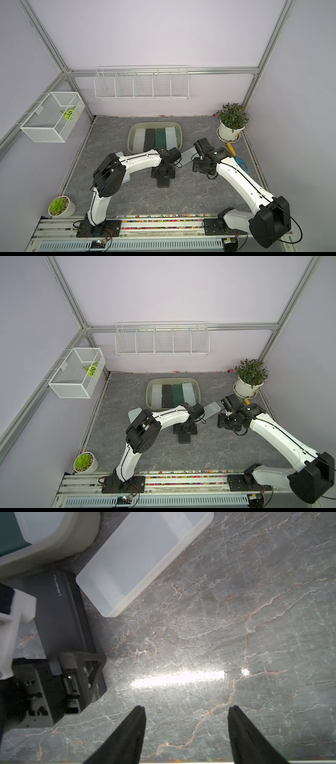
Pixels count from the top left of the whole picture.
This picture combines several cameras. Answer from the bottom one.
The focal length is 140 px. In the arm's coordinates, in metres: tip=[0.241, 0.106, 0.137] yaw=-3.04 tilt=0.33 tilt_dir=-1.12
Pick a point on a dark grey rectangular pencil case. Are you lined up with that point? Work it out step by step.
Dark grey rectangular pencil case: at (65, 614)
Spot straight below the gripper: (194, 656)
Error right in the picture ≈ -0.187 m
Error up in the picture ≈ 0.058 m
Picture right, in the arm's axes = (cos(yaw), sin(yaw)) = (cos(-3.04), sin(-3.04)) = (-0.995, -0.101)
Picture up, in the arm's axes = (-sin(yaw), cos(yaw)) = (0.101, -0.995)
Move = error right × picture right + error up × picture up = -0.187 × (-0.995, -0.101) + 0.058 × (0.101, -0.995) = (0.192, -0.039) m
New position = tip + move = (0.241, 0.106) + (0.192, -0.039) = (0.433, 0.067) m
Distance to move = √(0.192² + (-0.039)²) = 0.196 m
Lined up (within 0.02 m)? 0.196 ≥ 0.02, so no
